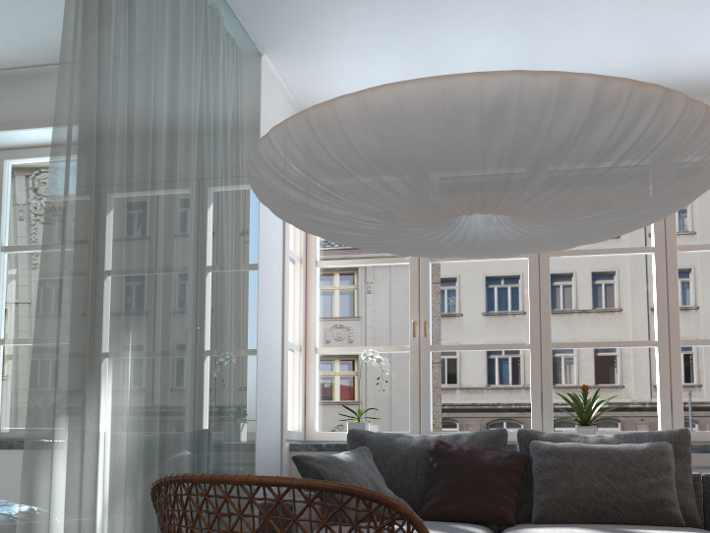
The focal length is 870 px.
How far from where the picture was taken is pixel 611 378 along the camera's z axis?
56.7 m

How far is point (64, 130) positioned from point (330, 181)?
2.62 feet

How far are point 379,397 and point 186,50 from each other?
196ft

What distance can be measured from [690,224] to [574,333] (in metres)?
9.92

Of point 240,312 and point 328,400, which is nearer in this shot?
point 240,312

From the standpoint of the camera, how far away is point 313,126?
229 centimetres

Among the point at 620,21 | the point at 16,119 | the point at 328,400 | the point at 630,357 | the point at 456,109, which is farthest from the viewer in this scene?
the point at 328,400

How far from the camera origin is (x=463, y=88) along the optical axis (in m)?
2.10

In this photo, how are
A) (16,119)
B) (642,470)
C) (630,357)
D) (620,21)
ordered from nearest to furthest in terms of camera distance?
(16,119)
(642,470)
(620,21)
(630,357)

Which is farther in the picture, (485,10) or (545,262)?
(545,262)

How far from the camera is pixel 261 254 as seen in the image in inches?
174

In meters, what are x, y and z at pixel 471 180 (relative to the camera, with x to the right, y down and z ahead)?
(0.31, -0.22, 2.33)

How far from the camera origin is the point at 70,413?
2.47 m

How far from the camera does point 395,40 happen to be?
446cm

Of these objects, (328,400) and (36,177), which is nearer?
(36,177)

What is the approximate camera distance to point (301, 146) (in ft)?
7.75

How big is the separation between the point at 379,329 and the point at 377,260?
191 ft

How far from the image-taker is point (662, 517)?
380 centimetres

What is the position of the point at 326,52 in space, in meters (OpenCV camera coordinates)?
(-0.14, -1.08, 4.58)

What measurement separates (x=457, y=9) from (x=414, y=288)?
164 cm

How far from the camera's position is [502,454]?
13.6 feet

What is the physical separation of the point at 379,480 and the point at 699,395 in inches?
2145

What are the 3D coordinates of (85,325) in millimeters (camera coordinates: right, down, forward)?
(-810, 175, 2588)
